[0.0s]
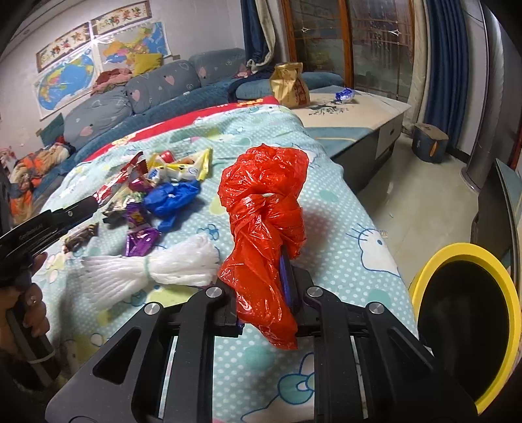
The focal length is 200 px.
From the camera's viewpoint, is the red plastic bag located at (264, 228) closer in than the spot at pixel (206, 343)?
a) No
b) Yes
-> a)
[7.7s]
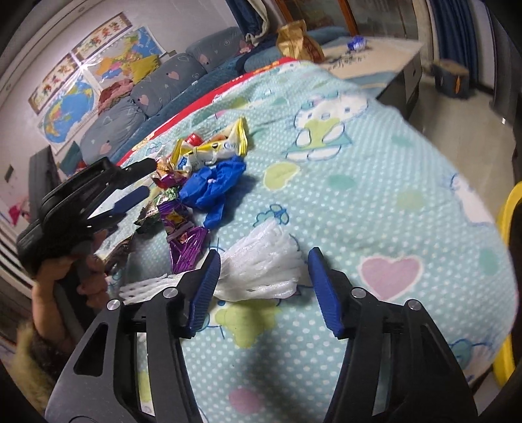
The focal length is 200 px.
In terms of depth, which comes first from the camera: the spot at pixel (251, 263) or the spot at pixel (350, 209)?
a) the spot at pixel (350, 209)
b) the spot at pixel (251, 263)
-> b)
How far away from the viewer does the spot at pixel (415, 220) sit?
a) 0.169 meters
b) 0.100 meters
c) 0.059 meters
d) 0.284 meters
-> b)
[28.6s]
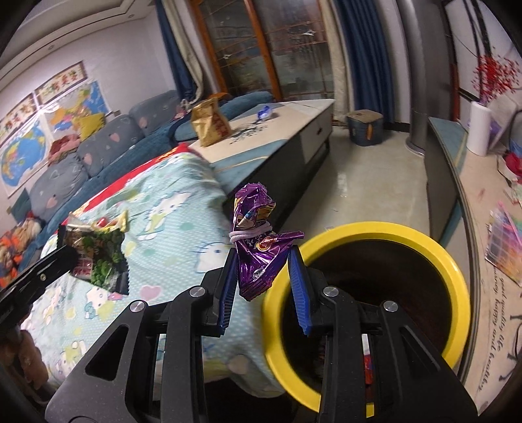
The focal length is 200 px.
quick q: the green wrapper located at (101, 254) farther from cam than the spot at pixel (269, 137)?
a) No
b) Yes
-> a)
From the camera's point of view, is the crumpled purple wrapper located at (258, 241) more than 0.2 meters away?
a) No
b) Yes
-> a)
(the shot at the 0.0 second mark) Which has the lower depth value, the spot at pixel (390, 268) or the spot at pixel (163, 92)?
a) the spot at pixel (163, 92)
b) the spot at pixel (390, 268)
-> b)
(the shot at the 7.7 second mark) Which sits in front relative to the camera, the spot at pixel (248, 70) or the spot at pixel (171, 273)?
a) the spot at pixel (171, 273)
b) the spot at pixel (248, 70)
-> a)
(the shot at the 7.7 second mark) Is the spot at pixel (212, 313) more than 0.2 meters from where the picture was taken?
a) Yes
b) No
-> b)
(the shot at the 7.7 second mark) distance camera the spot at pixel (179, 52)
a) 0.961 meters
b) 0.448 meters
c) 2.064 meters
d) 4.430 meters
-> c)
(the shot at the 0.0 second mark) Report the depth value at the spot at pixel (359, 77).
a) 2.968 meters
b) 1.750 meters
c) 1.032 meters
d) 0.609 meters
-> b)
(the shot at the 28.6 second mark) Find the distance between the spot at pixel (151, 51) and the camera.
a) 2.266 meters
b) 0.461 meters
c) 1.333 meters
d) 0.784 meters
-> a)
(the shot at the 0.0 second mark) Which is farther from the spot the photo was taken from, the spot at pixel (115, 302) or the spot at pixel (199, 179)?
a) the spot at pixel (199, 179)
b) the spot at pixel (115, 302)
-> a)
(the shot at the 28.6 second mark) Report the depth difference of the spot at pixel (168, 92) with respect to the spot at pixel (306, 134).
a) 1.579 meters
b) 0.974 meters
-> a)
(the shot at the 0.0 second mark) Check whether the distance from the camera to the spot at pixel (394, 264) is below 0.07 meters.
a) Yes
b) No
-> b)
